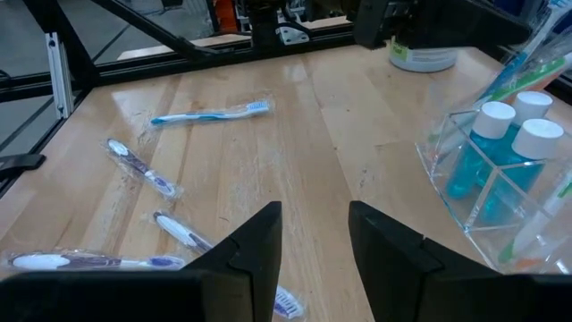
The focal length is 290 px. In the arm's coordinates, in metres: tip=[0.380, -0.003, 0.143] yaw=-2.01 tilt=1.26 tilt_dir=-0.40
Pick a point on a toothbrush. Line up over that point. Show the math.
Toothbrush: pixel (289, 309)
Going straight down, the gripper lands: below the picture
Error right in the picture: about -0.028 m
Error up in the picture: about 0.023 m
Picture right, in the arm's axes = (cos(yaw), sin(yaw)) = (cos(-2.01), sin(-2.01)) = (-0.425, -0.905)
Picture up, in the arm's axes = (-sin(yaw), cos(yaw)) = (0.905, -0.425)
Move = error right * picture right + error up * picture up = -0.028 * (-0.425, -0.905) + 0.023 * (0.905, -0.425) = (0.033, 0.016) m
Target = tip + move = (0.380, -0.003) + (0.033, 0.016) = (0.413, 0.013) m
Length of the move = sqrt(0.033^2 + 0.016^2) = 0.037 m
Already lined up (within 0.02 m)? 0.037 >= 0.02, so no
